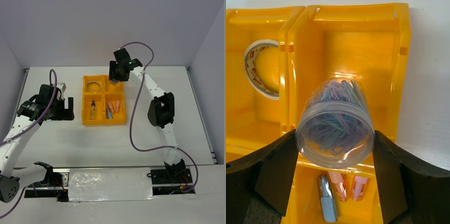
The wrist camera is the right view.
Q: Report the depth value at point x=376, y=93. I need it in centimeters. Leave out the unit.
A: 25.0
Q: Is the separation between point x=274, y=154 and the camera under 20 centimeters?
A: Yep.
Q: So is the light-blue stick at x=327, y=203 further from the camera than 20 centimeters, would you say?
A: Yep.
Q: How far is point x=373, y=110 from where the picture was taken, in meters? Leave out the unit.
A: 0.257
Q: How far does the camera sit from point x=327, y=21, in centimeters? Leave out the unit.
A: 20.9
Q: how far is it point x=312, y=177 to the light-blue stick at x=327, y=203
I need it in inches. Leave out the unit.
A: 2.3
